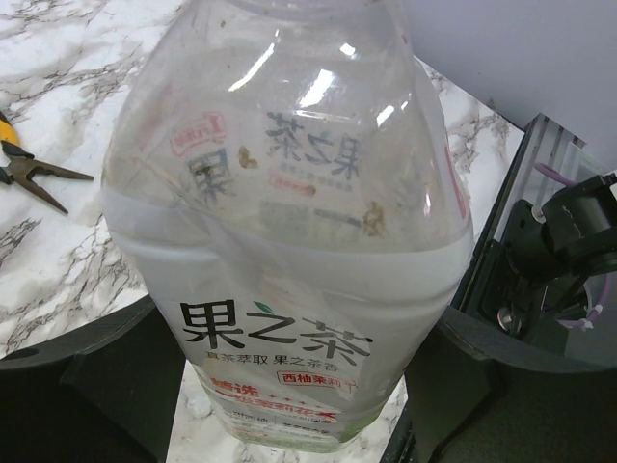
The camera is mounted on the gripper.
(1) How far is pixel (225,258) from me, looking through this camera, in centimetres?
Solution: 7.7 centimetres
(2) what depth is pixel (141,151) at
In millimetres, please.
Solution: 77 millimetres
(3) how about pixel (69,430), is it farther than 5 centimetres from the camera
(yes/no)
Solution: yes
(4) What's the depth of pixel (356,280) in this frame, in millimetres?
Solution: 71 millimetres
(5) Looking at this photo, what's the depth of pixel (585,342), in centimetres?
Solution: 45.6 centimetres
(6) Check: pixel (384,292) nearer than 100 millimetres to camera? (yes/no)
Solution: yes
